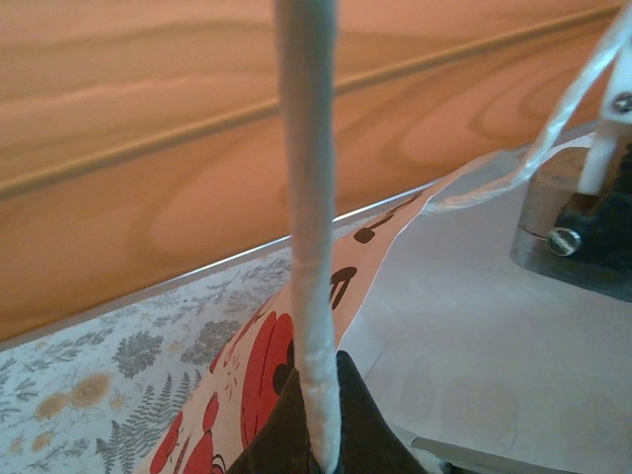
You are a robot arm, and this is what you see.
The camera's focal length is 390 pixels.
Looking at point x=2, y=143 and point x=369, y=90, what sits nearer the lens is point x=2, y=143.
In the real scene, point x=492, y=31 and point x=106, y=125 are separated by 53.2 centimeters, point to point.
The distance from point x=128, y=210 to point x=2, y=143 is 14.3 centimeters.
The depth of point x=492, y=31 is 54.9 centimeters.
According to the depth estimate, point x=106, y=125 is 42.8 centimeters from the camera.
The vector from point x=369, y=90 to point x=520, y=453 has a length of 45.5 centimeters.
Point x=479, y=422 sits 21.5 centimeters from the camera.
